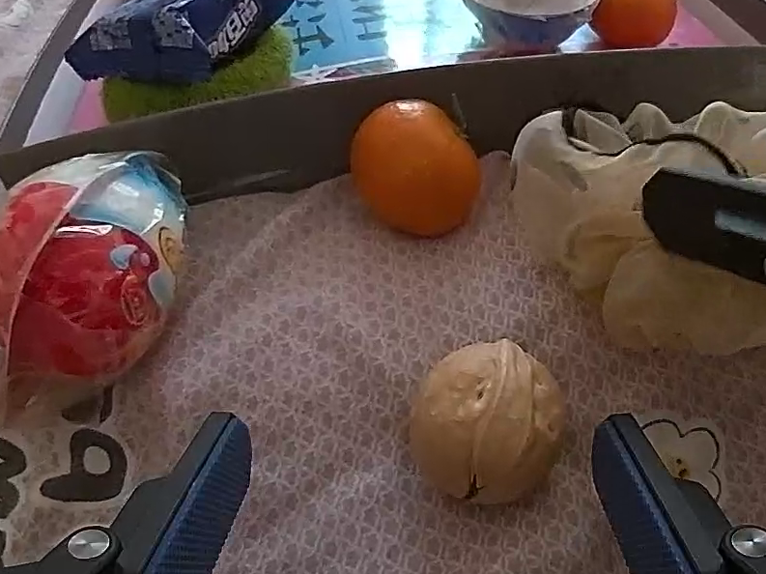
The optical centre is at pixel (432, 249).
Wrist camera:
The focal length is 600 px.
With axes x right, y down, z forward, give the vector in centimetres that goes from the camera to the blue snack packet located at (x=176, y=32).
(-7.9, -7.4, 16.6)
